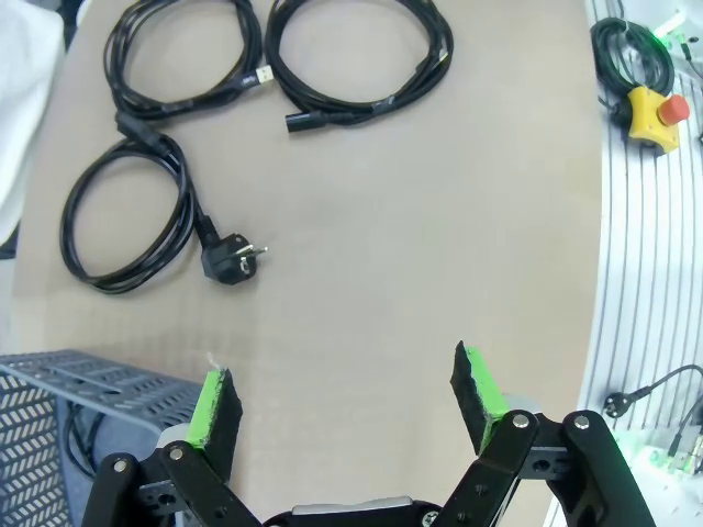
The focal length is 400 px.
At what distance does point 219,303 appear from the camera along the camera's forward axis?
1.063ft

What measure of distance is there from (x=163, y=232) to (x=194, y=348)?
0.104 metres

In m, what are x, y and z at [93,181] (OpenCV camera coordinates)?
(-0.258, -0.087, 0.333)

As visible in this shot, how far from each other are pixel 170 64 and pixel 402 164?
9.99 inches

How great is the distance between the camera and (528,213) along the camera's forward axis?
1.048 feet

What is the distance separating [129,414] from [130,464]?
142mm

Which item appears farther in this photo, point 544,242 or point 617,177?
point 617,177

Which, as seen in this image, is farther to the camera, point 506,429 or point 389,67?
point 389,67

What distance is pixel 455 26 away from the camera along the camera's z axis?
328 mm

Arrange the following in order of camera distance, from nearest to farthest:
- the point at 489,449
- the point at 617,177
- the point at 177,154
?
1. the point at 489,449
2. the point at 177,154
3. the point at 617,177

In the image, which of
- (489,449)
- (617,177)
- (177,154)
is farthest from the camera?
(617,177)

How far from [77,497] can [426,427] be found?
392 millimetres

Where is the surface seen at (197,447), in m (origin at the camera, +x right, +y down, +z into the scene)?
(-0.041, 0.048, 0.093)

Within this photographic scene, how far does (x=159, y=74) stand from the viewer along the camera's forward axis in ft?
1.098

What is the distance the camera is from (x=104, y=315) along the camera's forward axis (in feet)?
1.072

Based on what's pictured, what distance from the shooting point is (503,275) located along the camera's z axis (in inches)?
12.53

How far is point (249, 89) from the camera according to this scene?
331 millimetres

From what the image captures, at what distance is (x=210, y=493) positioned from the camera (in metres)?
0.077

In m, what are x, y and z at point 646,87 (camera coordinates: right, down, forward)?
(0.408, -0.253, 0.403)

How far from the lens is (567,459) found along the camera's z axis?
8.8 cm

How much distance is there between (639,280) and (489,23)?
0.391m

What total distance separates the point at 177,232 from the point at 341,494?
0.882 feet
